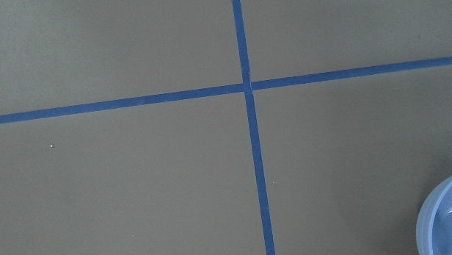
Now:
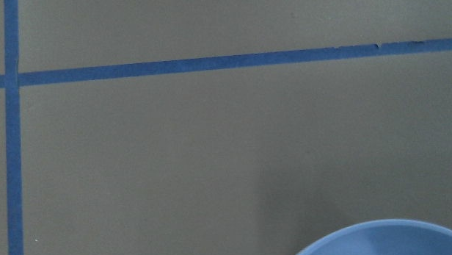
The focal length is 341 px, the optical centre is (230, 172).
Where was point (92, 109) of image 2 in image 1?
[298, 102]
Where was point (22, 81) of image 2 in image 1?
[254, 87]
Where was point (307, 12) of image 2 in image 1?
[428, 34]
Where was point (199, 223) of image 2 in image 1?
[369, 170]
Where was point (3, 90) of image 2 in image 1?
[243, 92]
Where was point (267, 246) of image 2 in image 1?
[410, 182]
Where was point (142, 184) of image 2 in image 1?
[332, 148]
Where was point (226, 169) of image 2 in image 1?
[383, 137]
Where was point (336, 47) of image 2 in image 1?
[448, 56]
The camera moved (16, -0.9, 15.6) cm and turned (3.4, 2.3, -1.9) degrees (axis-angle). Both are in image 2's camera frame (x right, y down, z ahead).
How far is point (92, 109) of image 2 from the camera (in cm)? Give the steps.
In image 1: (298, 102)
Lens distortion: small
With the camera's turn undone = (298, 102) rotated by (-3.4, -2.3, 1.9) degrees = (285, 125)
Shift in x = 285 - 92 = 193 px
Pixels from centre = 285 - 230 = 55 px
Depth = (focal length * move right - pixels from centre * move ahead) / shift = (341 * 16 - 55 * 15.6) / 193 = (5456 - 858) / 193 = 4598 / 193 = 23.8 cm
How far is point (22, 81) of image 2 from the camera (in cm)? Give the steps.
In image 1: (254, 87)
Lens distortion: small
With the camera's turn undone = (254, 87) rotated by (-3.4, -2.3, 1.9) degrees = (242, 109)
Shift in x = 242 - 22 = 220 px
Pixels from centre = 242 - 230 = 12 px
Depth = (focal length * move right - pixels from centre * move ahead) / shift = (341 * 16 - 12 * 15.6) / 220 = (5456 - 187.2) / 220 = 5268.8 / 220 = 23.9 cm
